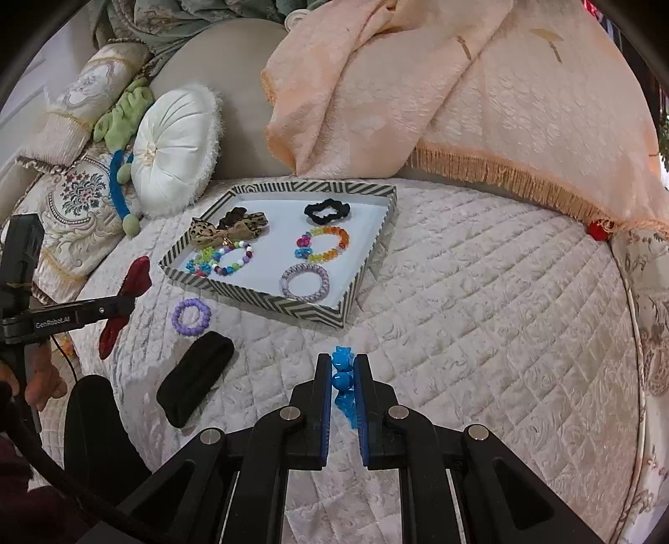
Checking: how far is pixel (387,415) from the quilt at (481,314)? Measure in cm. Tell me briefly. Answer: The actual distance between pixel (387,415) and the quilt at (481,314) is close to 21.0cm.
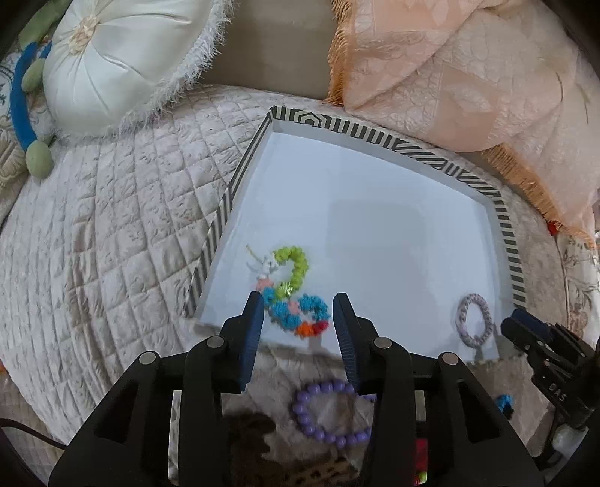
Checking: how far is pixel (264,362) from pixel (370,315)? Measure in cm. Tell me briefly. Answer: The actual distance between pixel (264,362) and pixel (370,315) is close to 9.1cm.
